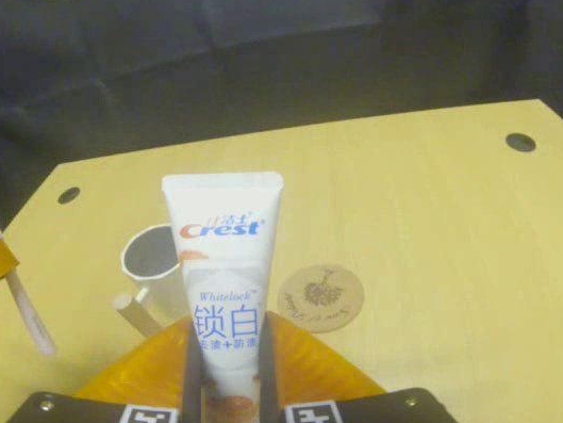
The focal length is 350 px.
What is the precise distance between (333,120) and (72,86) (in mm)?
606

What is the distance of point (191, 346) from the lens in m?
0.117

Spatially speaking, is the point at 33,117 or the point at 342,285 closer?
the point at 342,285

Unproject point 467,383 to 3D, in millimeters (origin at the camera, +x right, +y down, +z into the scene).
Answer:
(171, 174, 232)

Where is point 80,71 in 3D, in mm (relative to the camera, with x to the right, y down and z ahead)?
(-450, -355, 617)

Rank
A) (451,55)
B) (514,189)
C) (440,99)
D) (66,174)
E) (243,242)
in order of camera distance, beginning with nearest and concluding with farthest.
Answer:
(243,242), (514,189), (451,55), (440,99), (66,174)

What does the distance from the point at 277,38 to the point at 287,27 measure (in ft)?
0.109

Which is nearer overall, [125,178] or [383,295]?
[383,295]

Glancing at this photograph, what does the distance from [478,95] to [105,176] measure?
0.779 metres

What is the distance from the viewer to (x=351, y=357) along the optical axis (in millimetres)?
284

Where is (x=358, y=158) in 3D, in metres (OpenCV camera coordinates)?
(0.123, -0.092, 0.525)

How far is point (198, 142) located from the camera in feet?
2.181

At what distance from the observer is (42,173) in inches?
32.49

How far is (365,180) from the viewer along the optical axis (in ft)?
1.570

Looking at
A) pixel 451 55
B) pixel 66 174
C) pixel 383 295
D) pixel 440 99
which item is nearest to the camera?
pixel 383 295

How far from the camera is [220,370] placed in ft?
0.410

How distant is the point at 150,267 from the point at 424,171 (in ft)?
1.284

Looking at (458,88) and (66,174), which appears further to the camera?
(66,174)

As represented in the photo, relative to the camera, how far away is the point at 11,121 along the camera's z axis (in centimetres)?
69.5

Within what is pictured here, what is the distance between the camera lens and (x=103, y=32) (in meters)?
0.556

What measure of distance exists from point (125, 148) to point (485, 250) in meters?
0.788

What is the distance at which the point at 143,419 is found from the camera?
6.5cm

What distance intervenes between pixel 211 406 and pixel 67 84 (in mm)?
818
